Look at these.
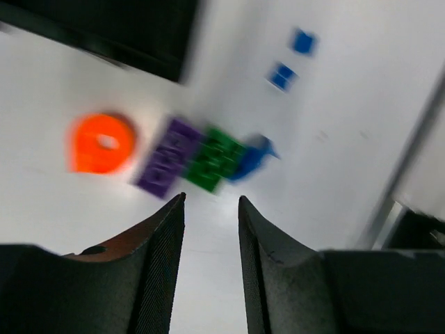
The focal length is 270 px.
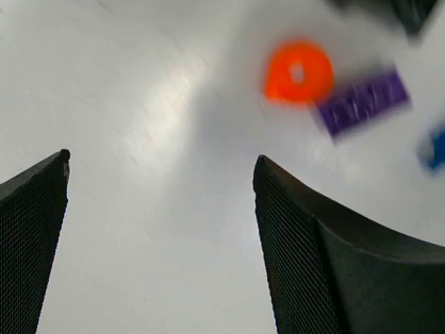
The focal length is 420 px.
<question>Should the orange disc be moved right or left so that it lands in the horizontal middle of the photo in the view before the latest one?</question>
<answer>right</answer>
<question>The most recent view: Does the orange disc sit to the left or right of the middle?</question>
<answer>right</answer>
